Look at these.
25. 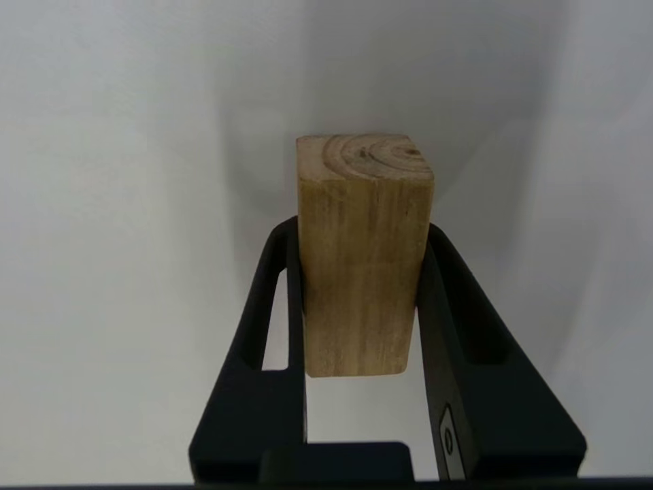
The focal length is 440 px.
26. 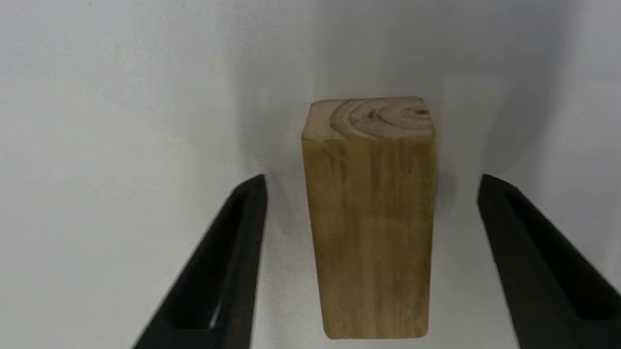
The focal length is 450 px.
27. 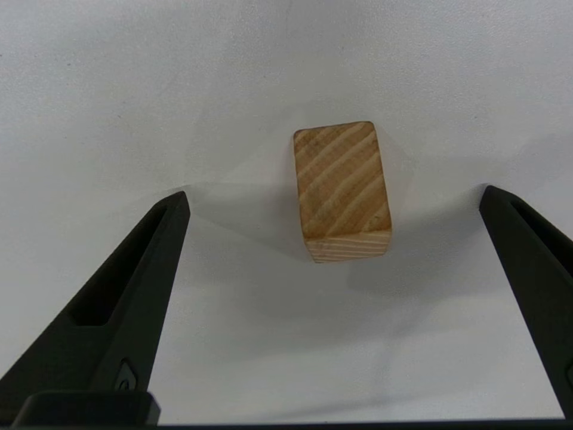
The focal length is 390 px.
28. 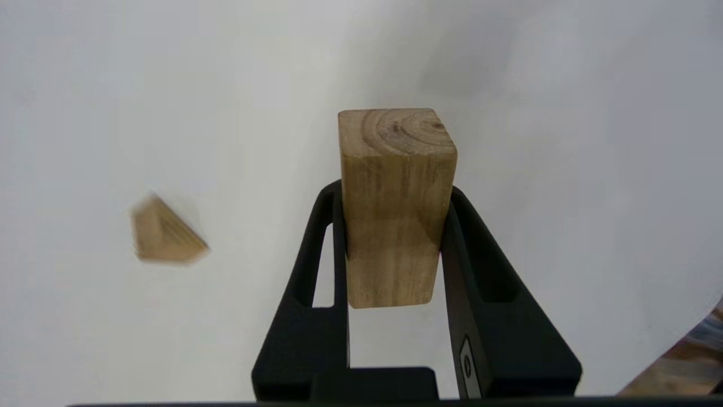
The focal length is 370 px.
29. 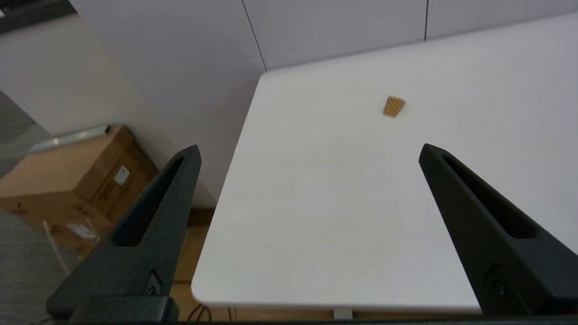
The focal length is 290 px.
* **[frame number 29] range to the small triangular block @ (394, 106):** 538 mm
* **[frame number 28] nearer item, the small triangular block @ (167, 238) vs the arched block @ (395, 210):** the arched block
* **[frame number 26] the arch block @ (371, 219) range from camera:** 101 mm
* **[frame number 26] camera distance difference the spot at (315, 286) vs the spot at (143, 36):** 31 mm
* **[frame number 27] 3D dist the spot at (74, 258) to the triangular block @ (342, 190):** 104 mm
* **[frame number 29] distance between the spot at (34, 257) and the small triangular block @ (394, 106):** 1980 mm
